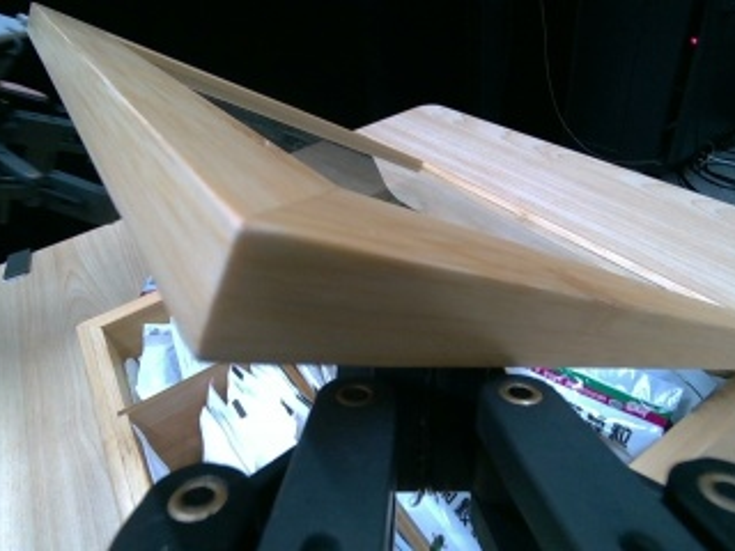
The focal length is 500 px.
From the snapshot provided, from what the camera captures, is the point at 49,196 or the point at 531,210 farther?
the point at 531,210

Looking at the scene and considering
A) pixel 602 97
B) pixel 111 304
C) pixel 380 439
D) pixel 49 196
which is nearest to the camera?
pixel 380 439

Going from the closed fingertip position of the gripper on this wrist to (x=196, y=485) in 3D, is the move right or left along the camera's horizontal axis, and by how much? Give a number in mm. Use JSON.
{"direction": "left", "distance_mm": 28}

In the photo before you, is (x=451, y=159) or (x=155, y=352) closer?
(x=155, y=352)

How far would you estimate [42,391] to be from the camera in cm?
33.2

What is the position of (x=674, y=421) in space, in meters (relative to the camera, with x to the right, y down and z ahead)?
(0.110, 0.052, 0.178)

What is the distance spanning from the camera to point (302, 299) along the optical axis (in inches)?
2.09

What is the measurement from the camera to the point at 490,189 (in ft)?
1.532

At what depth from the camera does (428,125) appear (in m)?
0.603

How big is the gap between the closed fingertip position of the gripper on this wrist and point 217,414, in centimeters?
13.1

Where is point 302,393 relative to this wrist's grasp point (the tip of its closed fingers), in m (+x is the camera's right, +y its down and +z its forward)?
(-0.035, 0.042, 0.093)

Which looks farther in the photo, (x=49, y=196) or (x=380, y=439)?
(x=49, y=196)

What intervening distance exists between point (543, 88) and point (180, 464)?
1.720m

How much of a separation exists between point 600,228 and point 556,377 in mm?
237

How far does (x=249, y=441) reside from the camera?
19.9 centimetres

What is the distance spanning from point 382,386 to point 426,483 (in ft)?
0.061

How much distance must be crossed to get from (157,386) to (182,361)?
0.056 feet

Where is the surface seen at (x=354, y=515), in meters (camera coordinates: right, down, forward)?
(-0.001, 0.024, 0.050)

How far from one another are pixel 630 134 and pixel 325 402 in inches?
73.97

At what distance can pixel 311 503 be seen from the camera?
0.170 ft

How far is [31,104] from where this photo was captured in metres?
0.336

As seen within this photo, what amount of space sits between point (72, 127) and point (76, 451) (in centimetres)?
21.3

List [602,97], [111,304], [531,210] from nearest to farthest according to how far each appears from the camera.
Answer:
[111,304] < [531,210] < [602,97]

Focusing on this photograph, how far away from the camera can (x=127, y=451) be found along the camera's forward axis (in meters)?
0.196

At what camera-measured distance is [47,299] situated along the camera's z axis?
16.45 inches

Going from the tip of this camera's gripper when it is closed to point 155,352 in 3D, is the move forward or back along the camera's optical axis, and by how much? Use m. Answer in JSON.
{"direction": "forward", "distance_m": 0.146}

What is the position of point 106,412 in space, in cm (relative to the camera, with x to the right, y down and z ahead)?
(-11.2, 5.9, 21.4)
